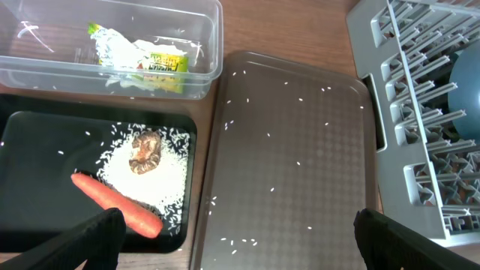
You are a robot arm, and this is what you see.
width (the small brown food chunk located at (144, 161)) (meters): 0.04
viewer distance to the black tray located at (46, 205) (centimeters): 32
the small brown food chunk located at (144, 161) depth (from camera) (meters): 0.34
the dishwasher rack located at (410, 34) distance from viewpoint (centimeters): 45
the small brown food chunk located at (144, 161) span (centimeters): 6
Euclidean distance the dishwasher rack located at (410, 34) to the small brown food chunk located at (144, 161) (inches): 20
